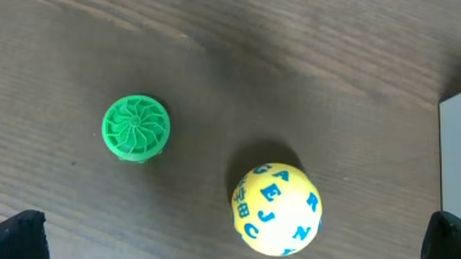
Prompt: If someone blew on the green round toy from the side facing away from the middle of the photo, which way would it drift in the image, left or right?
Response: right

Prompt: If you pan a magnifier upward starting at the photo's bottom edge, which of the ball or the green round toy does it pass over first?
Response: the ball

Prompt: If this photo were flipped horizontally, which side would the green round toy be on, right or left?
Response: right

